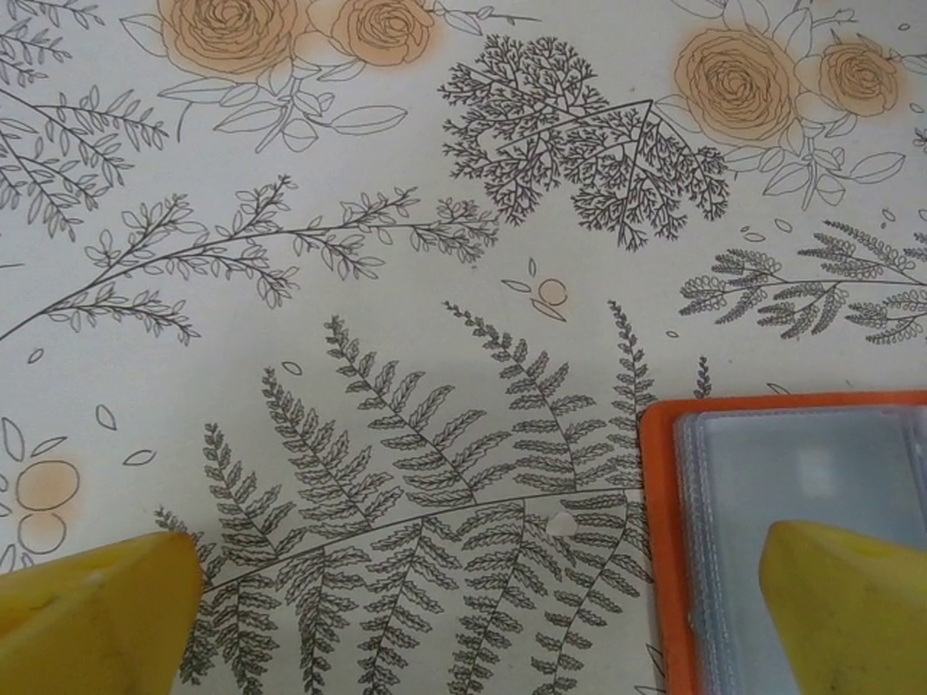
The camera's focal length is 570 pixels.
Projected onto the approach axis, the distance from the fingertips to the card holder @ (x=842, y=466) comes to 4 centimeters.
